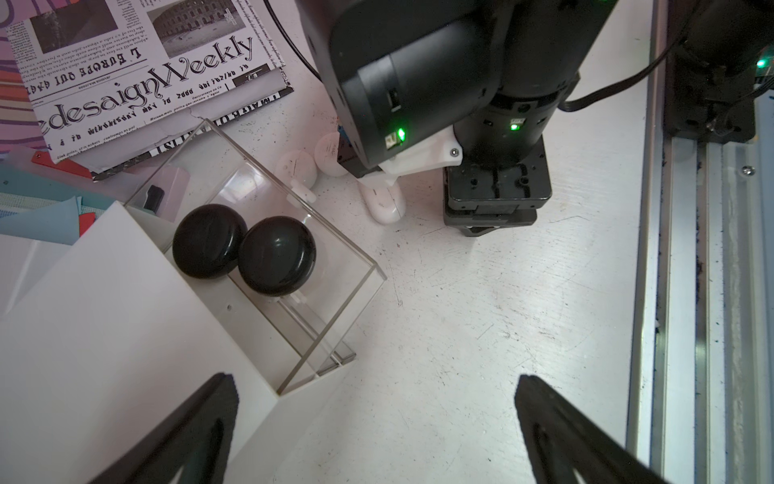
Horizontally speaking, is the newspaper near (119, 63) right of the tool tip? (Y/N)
N.
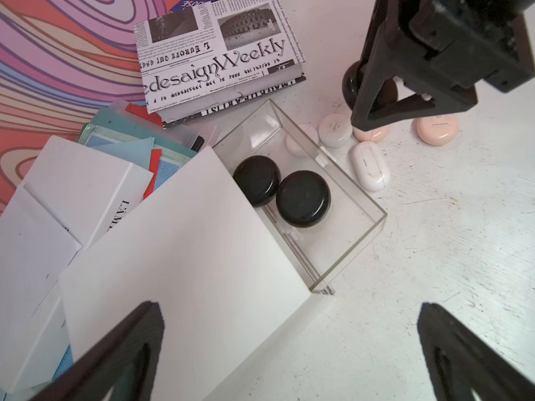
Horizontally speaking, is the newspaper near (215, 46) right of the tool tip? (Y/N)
N.
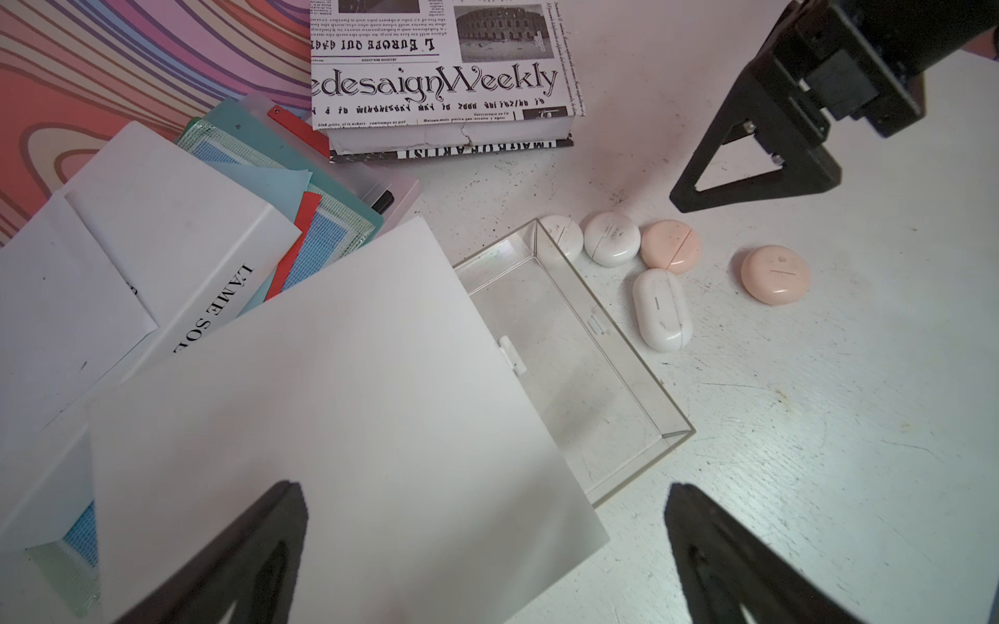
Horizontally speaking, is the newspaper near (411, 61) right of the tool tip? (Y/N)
N.
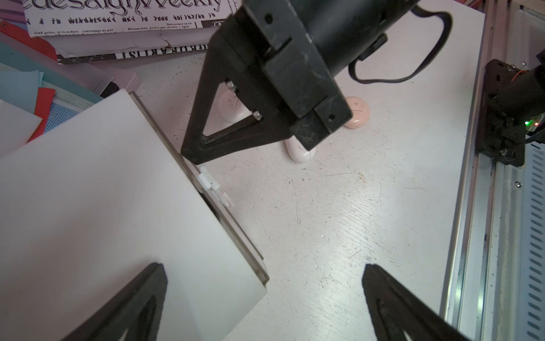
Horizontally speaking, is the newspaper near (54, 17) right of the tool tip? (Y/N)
N.
